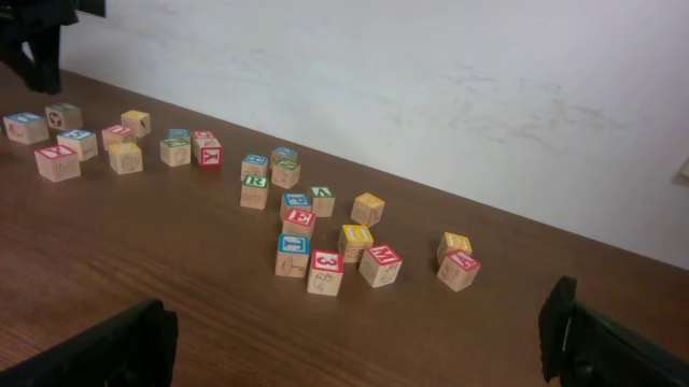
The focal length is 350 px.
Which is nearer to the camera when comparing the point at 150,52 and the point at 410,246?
the point at 410,246

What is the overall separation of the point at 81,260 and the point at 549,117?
23.98 inches

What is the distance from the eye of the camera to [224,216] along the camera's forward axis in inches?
16.39

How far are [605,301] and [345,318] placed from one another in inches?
13.64

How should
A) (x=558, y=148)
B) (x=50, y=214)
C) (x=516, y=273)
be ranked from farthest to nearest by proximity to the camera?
(x=558, y=148)
(x=516, y=273)
(x=50, y=214)

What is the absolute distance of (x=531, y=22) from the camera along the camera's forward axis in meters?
0.476

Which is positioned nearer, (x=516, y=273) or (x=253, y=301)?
(x=253, y=301)

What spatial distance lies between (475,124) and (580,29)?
0.587 feet

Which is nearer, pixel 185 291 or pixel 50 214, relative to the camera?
pixel 185 291

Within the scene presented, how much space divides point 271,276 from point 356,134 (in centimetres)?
34.7

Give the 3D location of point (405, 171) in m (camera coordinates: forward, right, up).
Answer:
(0.623, 0.114, 0.037)

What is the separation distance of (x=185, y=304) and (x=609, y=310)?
0.476 meters

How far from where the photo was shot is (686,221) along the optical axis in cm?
52.4

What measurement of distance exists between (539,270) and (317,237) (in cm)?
30.1

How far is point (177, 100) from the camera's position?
0.704 metres

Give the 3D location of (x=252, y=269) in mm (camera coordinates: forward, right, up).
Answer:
(349, -89, -77)

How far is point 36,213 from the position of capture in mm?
351

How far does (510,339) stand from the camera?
34.2cm

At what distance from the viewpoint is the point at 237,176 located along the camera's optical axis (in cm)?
50.7

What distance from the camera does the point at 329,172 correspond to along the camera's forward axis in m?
0.583

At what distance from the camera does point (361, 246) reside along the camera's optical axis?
380 mm

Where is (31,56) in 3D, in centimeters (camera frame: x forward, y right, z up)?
(38.3, -34.3, 15.1)

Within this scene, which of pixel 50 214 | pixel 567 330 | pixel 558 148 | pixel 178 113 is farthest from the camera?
pixel 178 113
